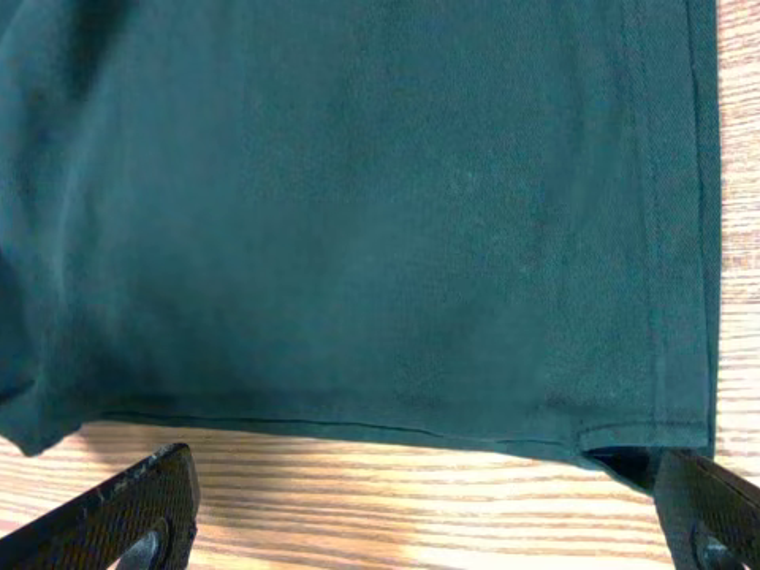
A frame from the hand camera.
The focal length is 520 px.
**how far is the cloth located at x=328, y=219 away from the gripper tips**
approx. 16.5 cm

